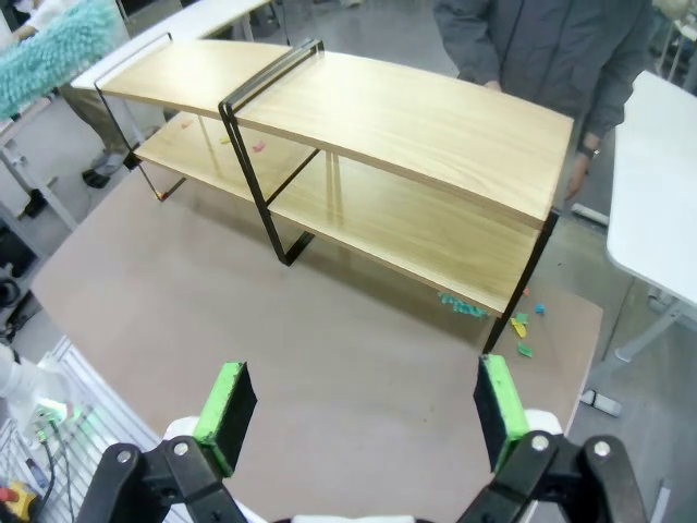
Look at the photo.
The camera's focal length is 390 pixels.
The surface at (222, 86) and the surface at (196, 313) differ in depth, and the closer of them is the surface at (222, 86).
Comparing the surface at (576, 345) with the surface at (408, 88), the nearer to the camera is the surface at (408, 88).
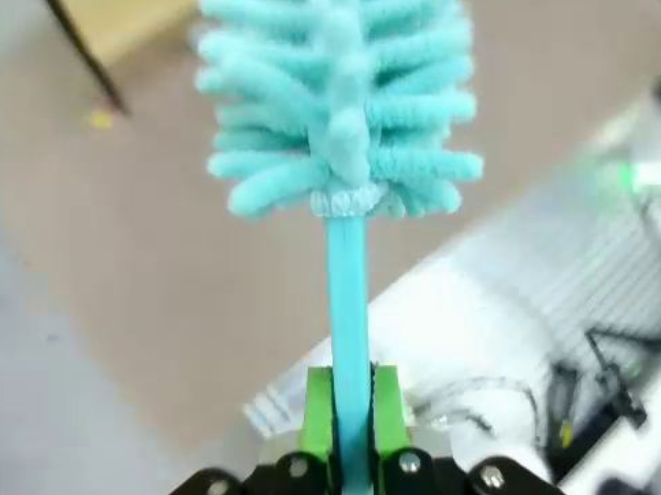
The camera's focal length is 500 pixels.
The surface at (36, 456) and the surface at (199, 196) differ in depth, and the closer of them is the surface at (199, 196).
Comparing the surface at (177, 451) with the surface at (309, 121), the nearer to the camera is the surface at (309, 121).
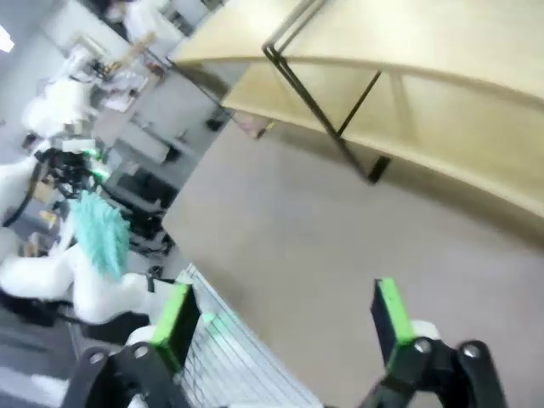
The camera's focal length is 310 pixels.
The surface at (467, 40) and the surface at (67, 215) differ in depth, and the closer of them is the surface at (467, 40).
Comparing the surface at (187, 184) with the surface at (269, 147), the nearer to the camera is the surface at (269, 147).
